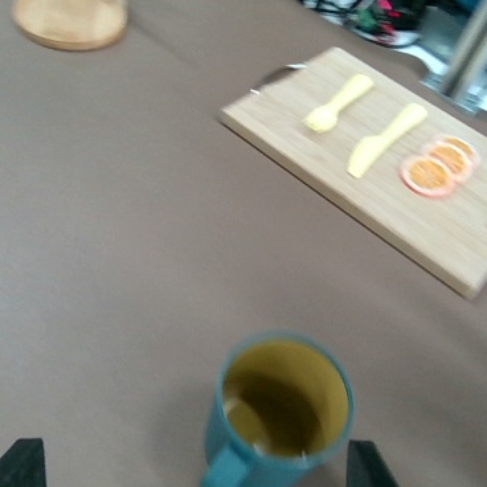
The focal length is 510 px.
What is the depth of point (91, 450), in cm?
35.8
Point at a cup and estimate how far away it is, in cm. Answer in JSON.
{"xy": [266, 458], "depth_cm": 29.8}
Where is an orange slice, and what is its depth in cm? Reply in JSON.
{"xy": [425, 174], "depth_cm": 56.2}
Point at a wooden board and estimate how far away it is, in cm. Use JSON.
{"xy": [457, 236], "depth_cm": 52.1}
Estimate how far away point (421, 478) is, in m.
0.38
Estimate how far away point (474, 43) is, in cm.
64.1
